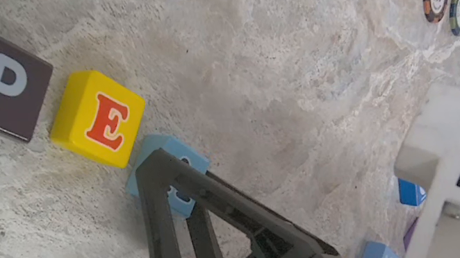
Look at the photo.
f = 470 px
- Can you tell me if the block at column 101, row 112 is too wide for a gripper that opens to 0.054 m? Return a boolean.
- False
- Does the block at column 101, row 112 have to shift right or left so it's in the horizontal middle of the photo?
- Right
